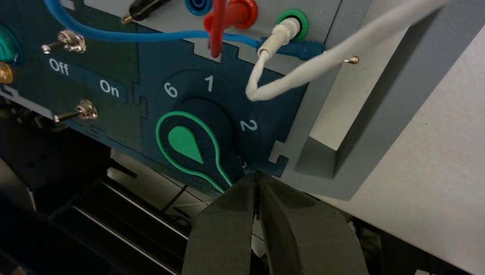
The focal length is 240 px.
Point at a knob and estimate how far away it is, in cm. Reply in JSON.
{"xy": [189, 146], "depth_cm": 13.4}
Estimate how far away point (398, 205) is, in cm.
22.8
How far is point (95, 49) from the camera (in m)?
0.154
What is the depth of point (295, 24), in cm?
9.4
